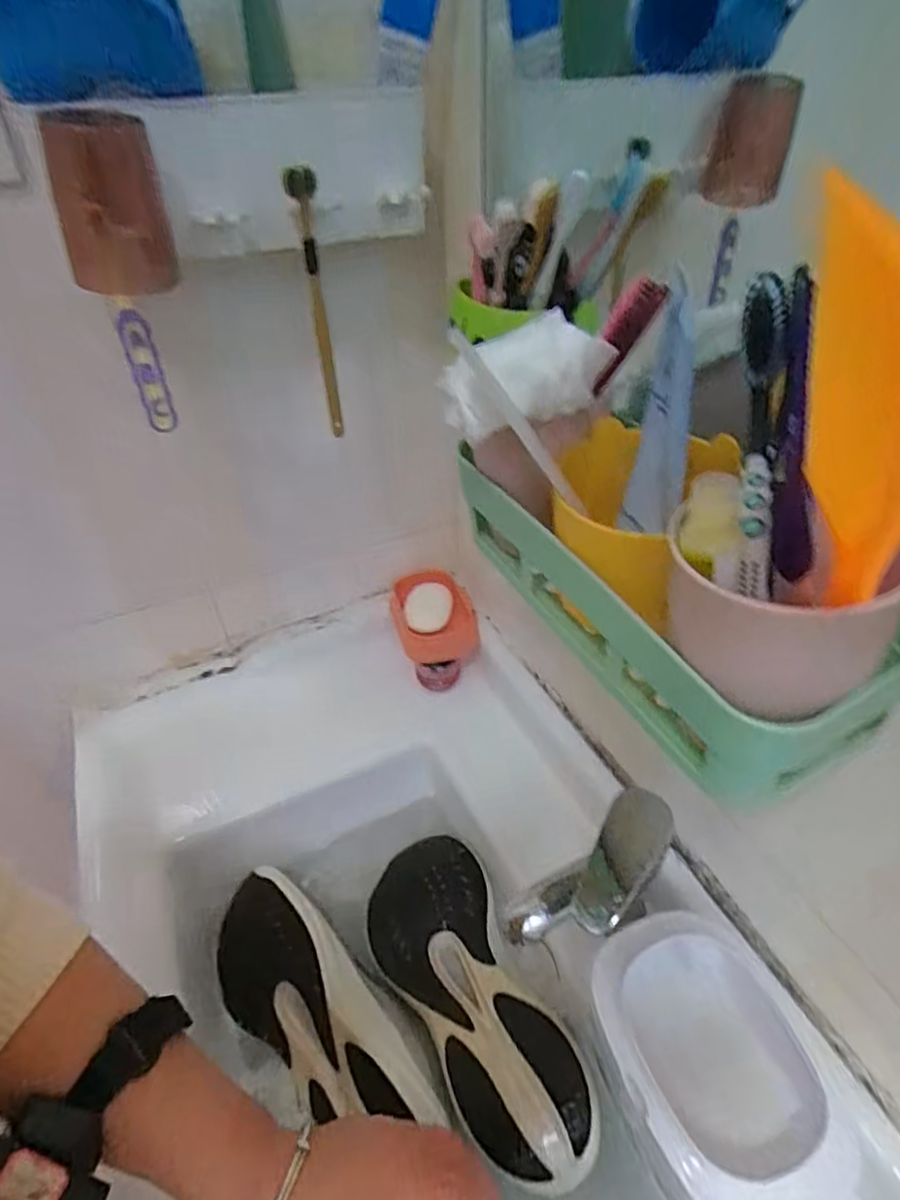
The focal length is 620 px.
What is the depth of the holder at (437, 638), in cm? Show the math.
Edge pixels: (432, 569), (432, 664)
True size ≈ 11.1 cm
Size in the image = 664 - 569 = 95 px
Depth = focal length · true size / size in the image = 620 · 11.1 / 95 = 72.4 cm
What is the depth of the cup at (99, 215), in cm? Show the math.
Edge pixels: (86, 109), (131, 298)
True size ≈ 12.3 cm
Size in the image = √((131 - 86)² + (298 - 109)²) = 194 px
Depth = focal length · true size / size in the image = 620 · 12.3 / 194 = 39.3 cm
